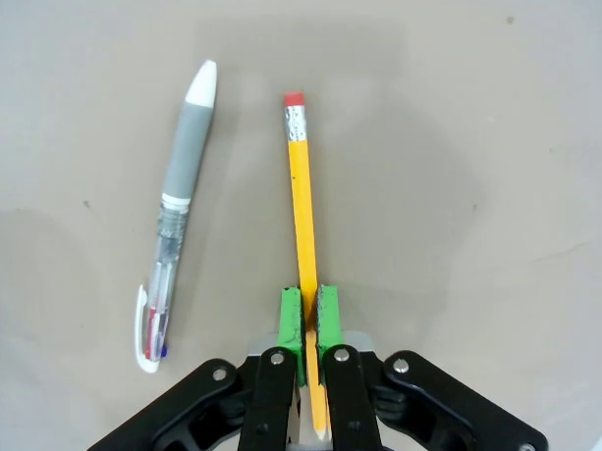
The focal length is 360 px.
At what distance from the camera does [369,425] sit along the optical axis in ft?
0.24

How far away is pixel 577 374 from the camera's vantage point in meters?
0.18

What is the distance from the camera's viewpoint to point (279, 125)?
12.7 cm

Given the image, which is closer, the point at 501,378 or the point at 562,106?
the point at 562,106

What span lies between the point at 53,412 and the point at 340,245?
0.22m

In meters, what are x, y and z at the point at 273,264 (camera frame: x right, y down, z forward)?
(-0.011, 0.016, 0.145)

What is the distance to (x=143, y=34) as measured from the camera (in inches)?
4.45

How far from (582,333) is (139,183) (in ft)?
0.87

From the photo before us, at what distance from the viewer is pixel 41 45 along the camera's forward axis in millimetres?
109

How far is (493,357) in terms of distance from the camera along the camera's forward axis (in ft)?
0.56

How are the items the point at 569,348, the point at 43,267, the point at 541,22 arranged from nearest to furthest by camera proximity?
the point at 541,22
the point at 43,267
the point at 569,348

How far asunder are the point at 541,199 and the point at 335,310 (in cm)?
11.0

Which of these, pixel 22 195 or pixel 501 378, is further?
pixel 501 378

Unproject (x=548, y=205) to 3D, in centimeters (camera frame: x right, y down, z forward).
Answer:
(11.8, -1.0, 14.2)

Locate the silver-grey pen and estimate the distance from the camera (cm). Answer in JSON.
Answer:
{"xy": [183, 175], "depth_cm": 12.8}

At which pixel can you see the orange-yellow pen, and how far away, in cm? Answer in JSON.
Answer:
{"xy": [301, 205], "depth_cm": 13.3}

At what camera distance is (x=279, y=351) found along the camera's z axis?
0.10 meters

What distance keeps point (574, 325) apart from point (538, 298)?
4.8 centimetres

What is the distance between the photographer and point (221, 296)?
149 mm
